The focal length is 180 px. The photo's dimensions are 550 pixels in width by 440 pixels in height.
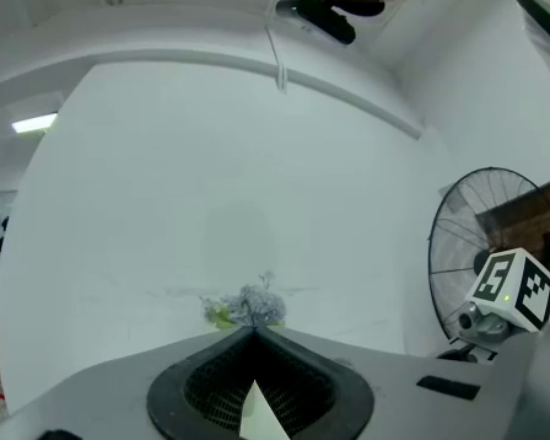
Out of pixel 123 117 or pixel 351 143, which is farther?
pixel 351 143

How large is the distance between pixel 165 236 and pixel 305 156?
57.6 centimetres

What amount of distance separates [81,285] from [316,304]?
679mm

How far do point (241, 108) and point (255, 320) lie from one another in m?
0.757

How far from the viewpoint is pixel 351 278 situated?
0.615 meters

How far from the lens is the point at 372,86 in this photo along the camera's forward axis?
3.842 feet

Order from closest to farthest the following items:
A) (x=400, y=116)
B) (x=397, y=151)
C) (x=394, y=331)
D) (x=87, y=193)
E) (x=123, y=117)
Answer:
(x=87, y=193) < (x=123, y=117) < (x=394, y=331) < (x=397, y=151) < (x=400, y=116)

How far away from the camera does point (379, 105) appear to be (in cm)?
107.6

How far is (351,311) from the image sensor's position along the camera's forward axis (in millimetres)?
575

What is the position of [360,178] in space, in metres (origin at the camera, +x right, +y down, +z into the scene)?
(0.378, -0.184, 0.801)

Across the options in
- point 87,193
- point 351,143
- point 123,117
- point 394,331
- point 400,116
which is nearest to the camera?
point 87,193

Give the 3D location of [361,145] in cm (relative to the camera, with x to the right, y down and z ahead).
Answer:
(44.3, -37.8, 89.9)

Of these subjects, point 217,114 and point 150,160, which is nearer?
point 150,160

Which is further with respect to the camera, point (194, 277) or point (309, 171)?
point (309, 171)

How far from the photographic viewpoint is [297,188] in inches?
25.70

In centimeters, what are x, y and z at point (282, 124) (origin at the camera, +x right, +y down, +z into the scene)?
(4.0, -39.7, 74.3)

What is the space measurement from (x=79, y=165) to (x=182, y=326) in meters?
0.612

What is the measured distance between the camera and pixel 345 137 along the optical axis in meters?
0.872

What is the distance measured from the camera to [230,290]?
1.508 ft

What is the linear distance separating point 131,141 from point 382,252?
3.324ft

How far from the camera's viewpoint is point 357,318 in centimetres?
57.5

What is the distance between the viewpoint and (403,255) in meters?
0.761

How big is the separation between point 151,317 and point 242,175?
496 mm
